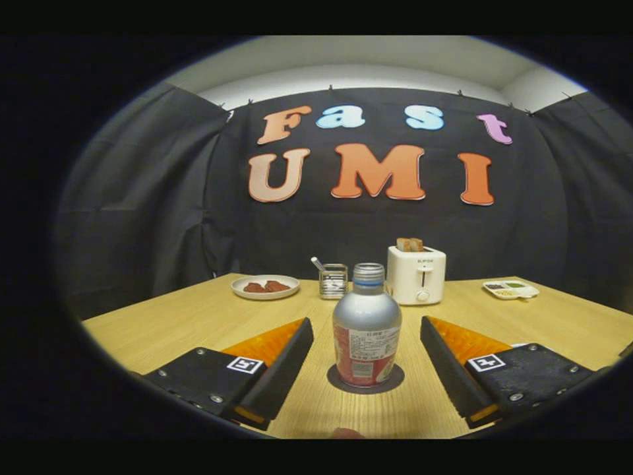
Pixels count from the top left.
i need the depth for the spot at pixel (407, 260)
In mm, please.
Approx. 451 mm.
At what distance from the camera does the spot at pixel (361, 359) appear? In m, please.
Approx. 0.19 m.
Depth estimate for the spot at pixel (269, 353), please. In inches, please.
Approx. 4 in.
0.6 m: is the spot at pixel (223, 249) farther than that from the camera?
Yes.
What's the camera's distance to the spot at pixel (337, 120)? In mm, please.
Approx. 859 mm.
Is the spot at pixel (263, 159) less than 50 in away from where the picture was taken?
Yes.
